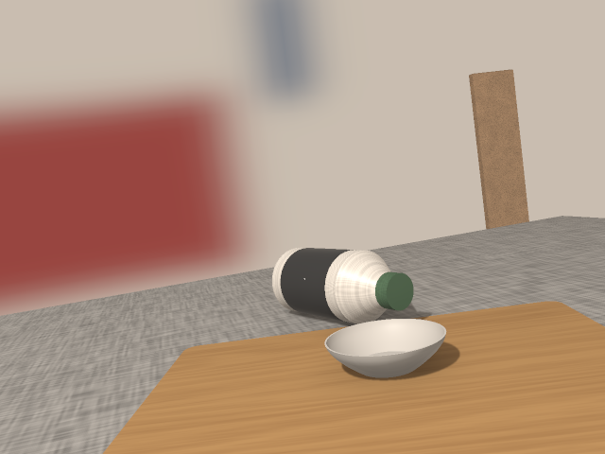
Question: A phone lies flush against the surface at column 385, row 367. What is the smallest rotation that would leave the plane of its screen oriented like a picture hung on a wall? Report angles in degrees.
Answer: 44

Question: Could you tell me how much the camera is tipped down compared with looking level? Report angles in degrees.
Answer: 5

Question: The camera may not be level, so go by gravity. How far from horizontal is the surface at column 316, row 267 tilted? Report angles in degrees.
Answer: 49

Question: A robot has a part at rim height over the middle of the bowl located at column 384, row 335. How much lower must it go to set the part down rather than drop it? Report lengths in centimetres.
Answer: 1.8

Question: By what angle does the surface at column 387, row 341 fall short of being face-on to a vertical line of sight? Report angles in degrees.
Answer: 41

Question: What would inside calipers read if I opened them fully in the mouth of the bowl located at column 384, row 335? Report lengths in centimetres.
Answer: 7.8

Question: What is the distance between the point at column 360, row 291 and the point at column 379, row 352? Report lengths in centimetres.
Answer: 7.1

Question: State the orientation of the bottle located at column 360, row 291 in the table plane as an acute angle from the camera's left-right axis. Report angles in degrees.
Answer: 55

